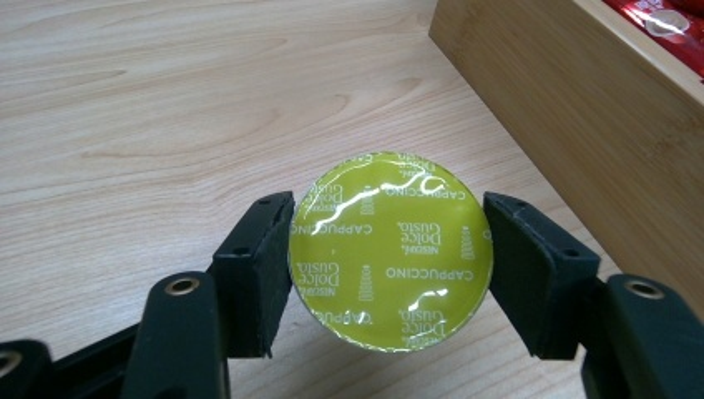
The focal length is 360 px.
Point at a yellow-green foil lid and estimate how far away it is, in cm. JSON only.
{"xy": [392, 258], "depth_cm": 7.9}
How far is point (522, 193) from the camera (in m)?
0.189
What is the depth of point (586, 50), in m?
0.154
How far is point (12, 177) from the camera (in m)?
0.165
